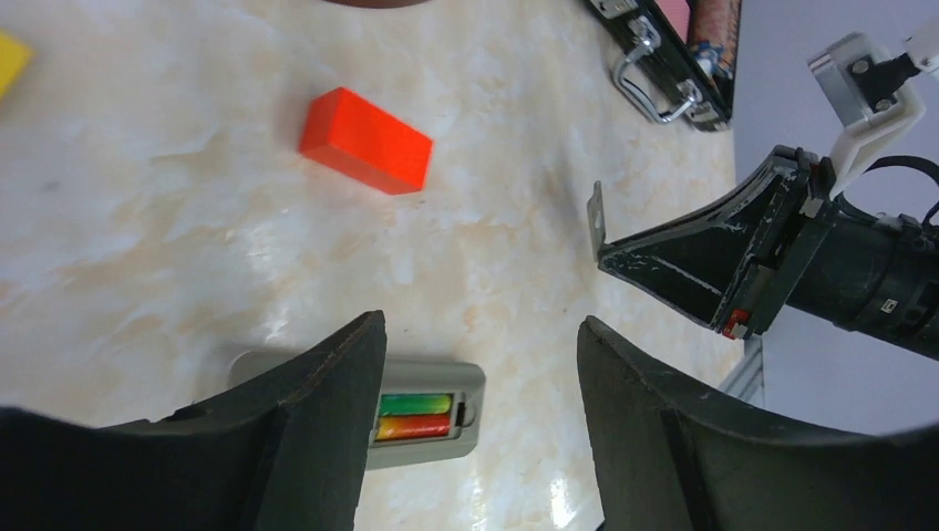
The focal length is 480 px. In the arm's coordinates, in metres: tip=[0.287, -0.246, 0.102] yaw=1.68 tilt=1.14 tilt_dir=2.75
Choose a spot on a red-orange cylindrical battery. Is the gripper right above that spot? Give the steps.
Red-orange cylindrical battery: pixel (415, 426)
Going straight down, the gripper lands at: (330, 316)
Error right in the image ≈ 0.035 m
Error up in the image ≈ -0.051 m
Image right, in the arm's axes = (cos(yaw), sin(yaw)) = (cos(1.68), sin(1.68)) = (-0.109, 0.994)
Image up, in the arm's axes = (-sin(yaw), cos(yaw)) = (-0.994, -0.109)
Move = error right × image right + error up × image up = 0.035 × (-0.109, 0.994) + (-0.051) × (-0.994, -0.109) = (0.047, 0.040) m
Target = tip + move = (0.287, -0.246) + (0.047, 0.040) = (0.334, -0.206) m
Distance to move = √(0.047² + 0.040²) = 0.062 m
Lined up (within 0.02 m)? 0.062 ≥ 0.02, so no
